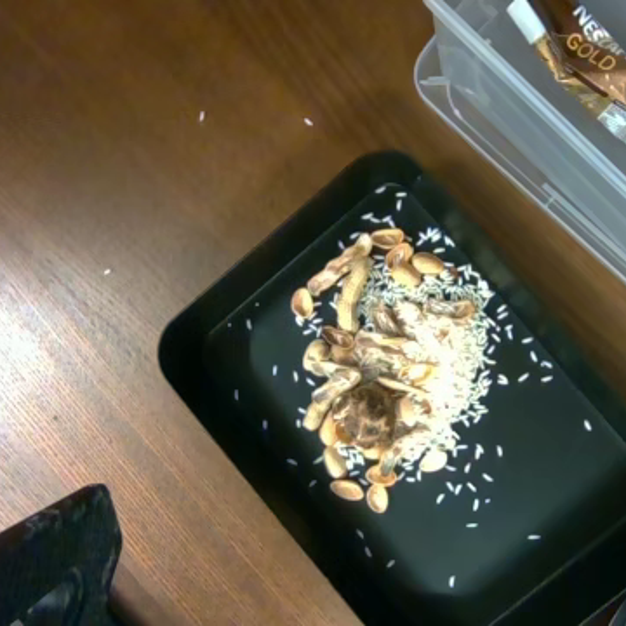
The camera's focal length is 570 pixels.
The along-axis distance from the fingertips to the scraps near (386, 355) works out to 9.1 in.
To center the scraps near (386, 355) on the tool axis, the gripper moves 0.2 in left and 4.0 in down.
